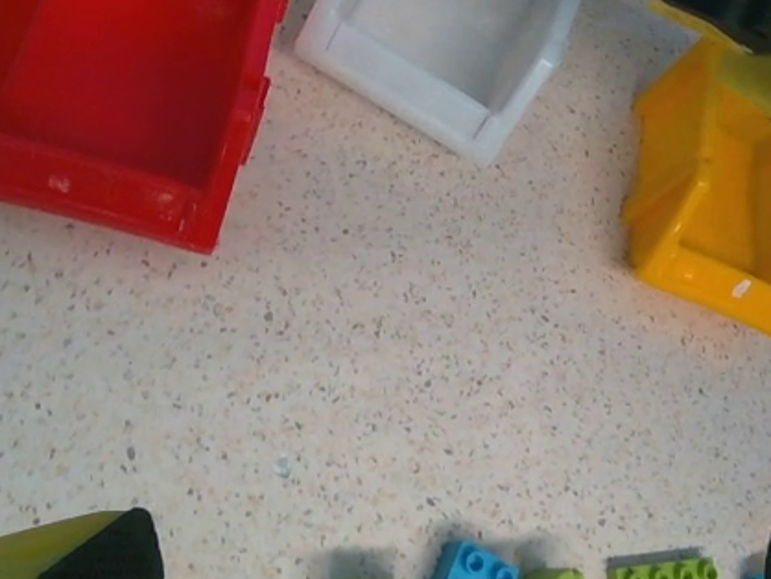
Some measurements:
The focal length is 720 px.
As pictured, are the gripper fingers to the right or the left of the white bin at x=445, y=8? Answer: right
To move away from the white bin at x=445, y=8, should the gripper go up or down in the image? Answer: down
